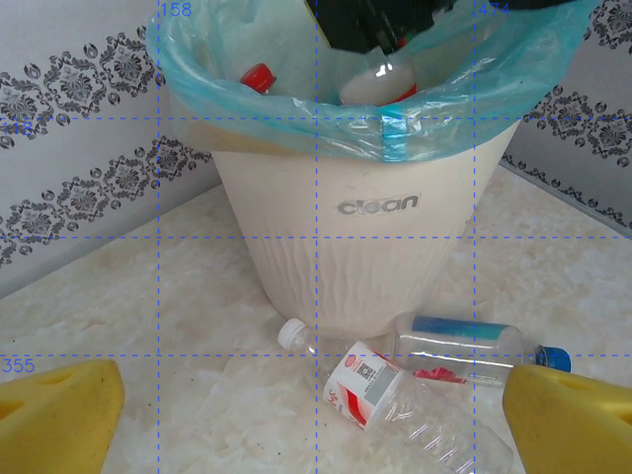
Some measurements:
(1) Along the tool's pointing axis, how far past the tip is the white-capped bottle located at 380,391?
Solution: Roughly 17.4 cm.
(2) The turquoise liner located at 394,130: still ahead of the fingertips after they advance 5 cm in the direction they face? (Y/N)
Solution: Y.
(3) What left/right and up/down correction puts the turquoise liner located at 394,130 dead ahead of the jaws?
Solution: 3.8 cm to the right / 3.8 cm up.
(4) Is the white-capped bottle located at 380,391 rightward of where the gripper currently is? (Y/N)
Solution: Y.
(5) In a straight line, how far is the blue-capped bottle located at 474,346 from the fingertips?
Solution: Roughly 31.8 cm.
